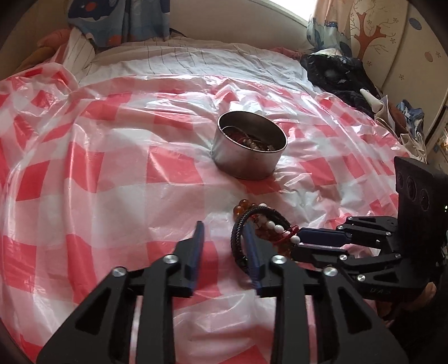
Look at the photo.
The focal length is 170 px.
Which is more close to camera, the white striped quilt located at 195,58 or the spot at pixel 167,175?
Answer: the spot at pixel 167,175
Which has the larger depth value, the spot at pixel 240,107 or the spot at pixel 317,233?
Answer: the spot at pixel 240,107
For the log: distance between the white striped quilt located at 195,58 and the spot at pixel 236,186? Use meters.
Answer: 0.610 m
Range to the spot at pixel 87,217? Use meters.
Answer: 0.116 m
